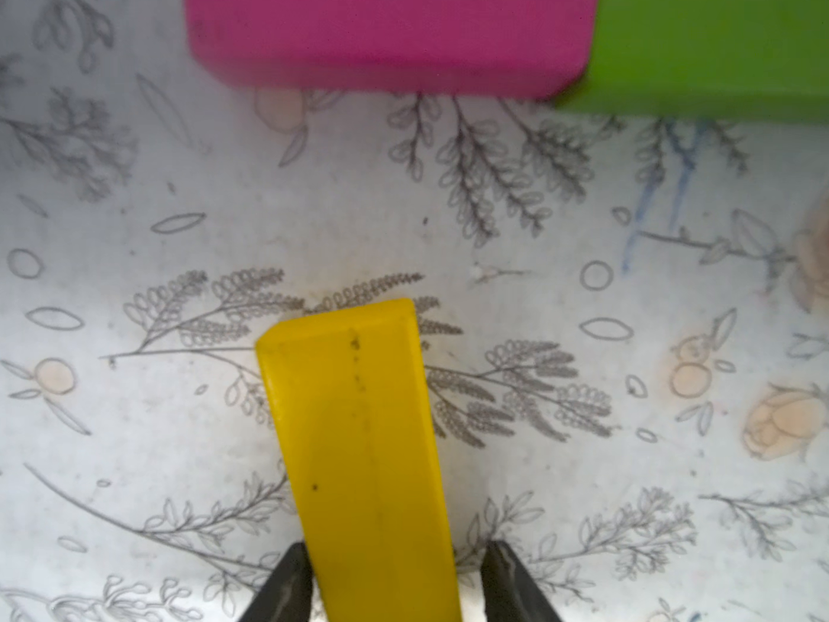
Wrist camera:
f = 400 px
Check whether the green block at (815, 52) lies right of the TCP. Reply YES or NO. YES
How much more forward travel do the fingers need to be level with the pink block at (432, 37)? About 0.3in along the axis.
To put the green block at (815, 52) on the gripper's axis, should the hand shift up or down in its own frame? Shift up.
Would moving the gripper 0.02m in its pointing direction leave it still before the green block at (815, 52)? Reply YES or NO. NO
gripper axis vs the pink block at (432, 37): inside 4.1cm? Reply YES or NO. NO
